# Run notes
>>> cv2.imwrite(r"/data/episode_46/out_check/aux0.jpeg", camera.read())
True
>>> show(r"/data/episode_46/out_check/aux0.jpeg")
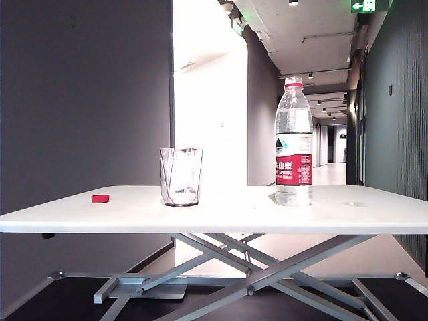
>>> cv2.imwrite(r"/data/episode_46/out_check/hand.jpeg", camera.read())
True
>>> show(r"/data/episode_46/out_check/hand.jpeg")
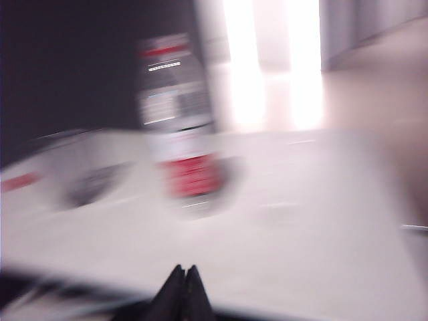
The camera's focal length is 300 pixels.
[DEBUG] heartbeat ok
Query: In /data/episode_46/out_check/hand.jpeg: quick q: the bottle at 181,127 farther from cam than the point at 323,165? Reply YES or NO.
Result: NO.
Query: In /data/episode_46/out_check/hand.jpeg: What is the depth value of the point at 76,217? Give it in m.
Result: 0.441 meters.
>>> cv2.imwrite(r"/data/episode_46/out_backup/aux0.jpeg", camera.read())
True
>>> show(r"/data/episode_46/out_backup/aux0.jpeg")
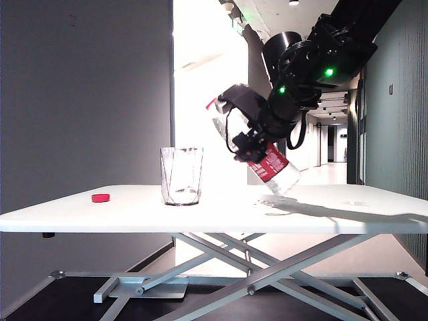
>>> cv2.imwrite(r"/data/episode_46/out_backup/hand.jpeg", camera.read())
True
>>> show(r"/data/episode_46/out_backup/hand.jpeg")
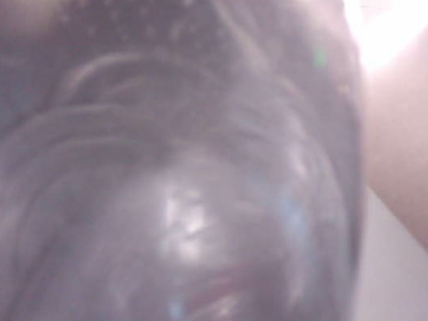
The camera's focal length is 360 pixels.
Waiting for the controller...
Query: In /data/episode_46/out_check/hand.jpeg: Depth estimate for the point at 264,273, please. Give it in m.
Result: 0.303 meters.
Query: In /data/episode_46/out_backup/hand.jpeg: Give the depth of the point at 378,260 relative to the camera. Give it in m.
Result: 0.304 meters.
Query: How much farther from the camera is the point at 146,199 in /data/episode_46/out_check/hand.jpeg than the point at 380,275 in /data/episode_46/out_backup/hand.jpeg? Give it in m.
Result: 0.169 meters.
